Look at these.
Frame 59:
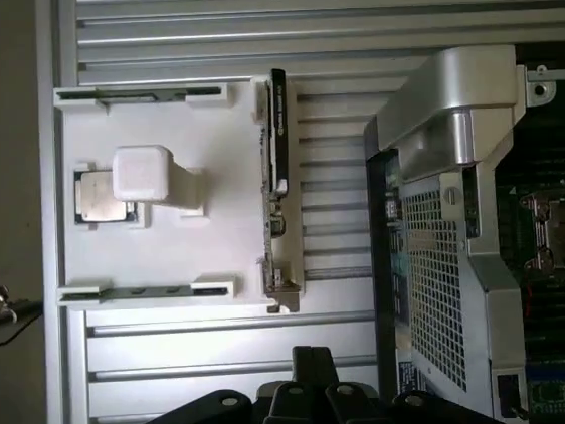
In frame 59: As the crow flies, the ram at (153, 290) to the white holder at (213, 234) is 6.8 cm.
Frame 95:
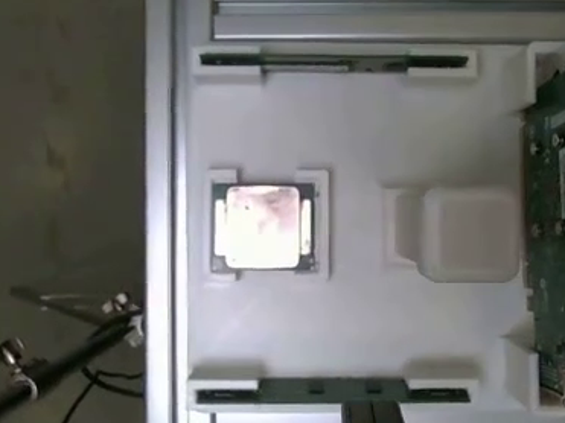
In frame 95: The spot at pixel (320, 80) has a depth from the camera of 31.7 cm.
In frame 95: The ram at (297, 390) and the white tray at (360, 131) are 13.6 cm apart.
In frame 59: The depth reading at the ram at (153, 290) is 33.1 cm.
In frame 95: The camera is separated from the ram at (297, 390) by 30.3 cm.
